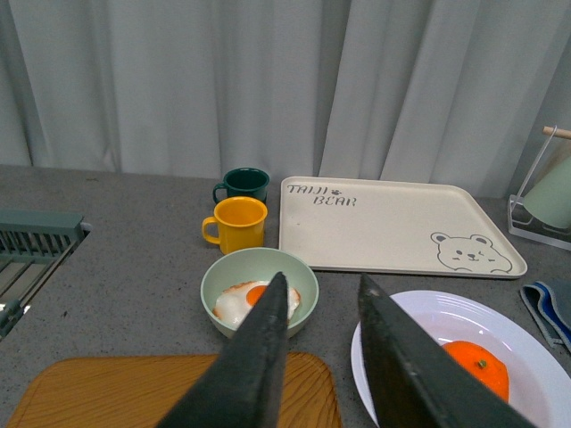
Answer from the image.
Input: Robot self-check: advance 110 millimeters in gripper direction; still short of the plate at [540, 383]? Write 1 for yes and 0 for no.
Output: 1
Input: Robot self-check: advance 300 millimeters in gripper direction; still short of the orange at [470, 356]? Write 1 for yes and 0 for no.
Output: 0
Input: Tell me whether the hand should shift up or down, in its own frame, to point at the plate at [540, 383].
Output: down
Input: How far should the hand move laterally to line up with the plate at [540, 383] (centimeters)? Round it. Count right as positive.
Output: +25
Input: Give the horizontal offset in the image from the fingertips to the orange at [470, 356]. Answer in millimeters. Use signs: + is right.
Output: +170
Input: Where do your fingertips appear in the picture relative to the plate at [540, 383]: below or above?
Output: above
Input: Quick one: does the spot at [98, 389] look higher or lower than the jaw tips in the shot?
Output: lower
